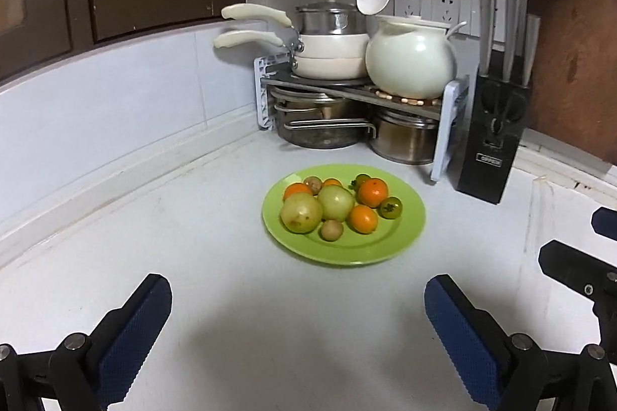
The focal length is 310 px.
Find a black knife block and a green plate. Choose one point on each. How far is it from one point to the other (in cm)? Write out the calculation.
Black knife block: at (500, 107), depth ≈ 35.2 cm
Green plate: at (355, 247), depth ≈ 35.8 cm
Difference across the image ≈ 28.2 cm
Depth difference = 35.8 − 35.2 = 0.6 cm
Total distance = √(difference across the image² + depth difference²) = √(28.2² + 0.6²) = 28.2 cm
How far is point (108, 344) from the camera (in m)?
0.065
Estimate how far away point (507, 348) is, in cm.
6.2
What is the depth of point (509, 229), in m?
0.374
